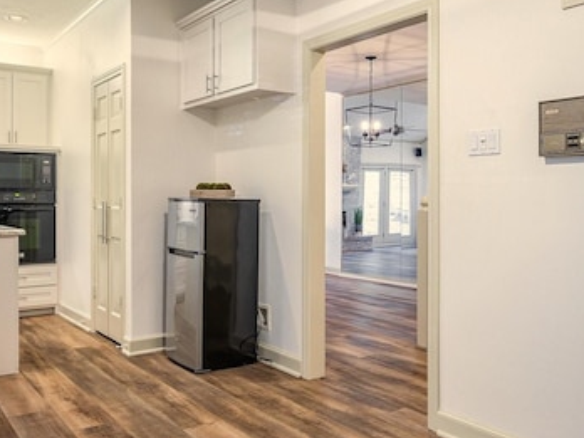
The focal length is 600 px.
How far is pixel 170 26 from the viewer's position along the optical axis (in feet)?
14.8

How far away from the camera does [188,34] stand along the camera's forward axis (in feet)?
14.5

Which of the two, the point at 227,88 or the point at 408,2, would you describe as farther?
the point at 227,88

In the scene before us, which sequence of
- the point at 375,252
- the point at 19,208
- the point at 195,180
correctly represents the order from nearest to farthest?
the point at 195,180 < the point at 19,208 < the point at 375,252

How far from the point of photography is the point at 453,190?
2.96 meters

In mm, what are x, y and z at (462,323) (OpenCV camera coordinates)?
(792, 493, 2941)

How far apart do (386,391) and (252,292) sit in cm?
112

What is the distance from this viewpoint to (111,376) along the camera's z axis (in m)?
3.79

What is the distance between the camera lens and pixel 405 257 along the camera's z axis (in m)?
9.27

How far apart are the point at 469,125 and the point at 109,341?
10.6 feet

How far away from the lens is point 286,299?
13.2ft

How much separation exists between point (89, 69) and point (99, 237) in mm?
1465

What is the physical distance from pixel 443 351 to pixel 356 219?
710cm

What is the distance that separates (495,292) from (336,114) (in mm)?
6838

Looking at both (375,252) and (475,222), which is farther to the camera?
(375,252)

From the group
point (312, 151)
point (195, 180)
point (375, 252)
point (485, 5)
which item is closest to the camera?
point (485, 5)

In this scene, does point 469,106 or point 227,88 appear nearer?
point 469,106

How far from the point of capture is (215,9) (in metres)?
4.10

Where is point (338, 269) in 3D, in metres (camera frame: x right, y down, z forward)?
(0.69, 0.78, 9.43)

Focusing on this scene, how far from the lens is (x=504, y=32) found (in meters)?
2.76

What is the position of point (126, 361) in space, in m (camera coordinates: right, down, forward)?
(-1.18, 1.01, 4.15)

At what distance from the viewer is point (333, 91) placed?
30.4 feet

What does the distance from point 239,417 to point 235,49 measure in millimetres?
2292
